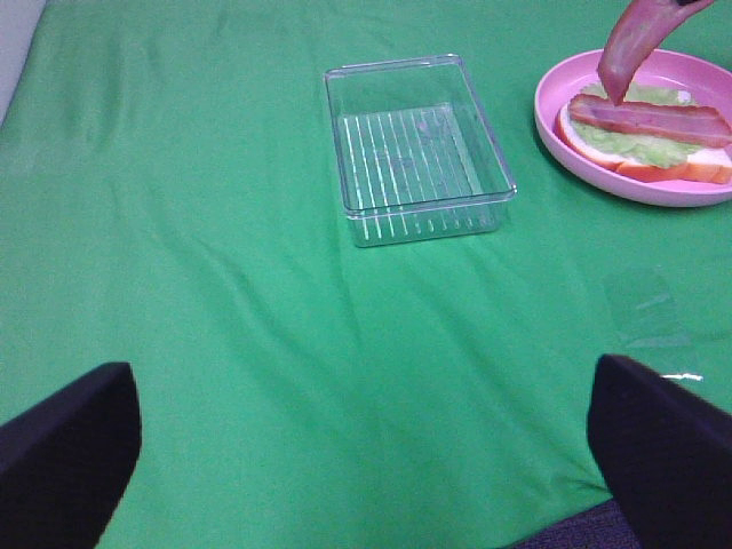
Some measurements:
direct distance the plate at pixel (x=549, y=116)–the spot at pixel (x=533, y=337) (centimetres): 24
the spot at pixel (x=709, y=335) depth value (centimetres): 40
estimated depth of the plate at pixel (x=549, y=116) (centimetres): 53
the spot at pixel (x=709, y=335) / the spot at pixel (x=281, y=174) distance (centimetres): 36
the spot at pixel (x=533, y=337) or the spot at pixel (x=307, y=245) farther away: spot at pixel (x=307, y=245)
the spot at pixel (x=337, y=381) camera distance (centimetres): 38
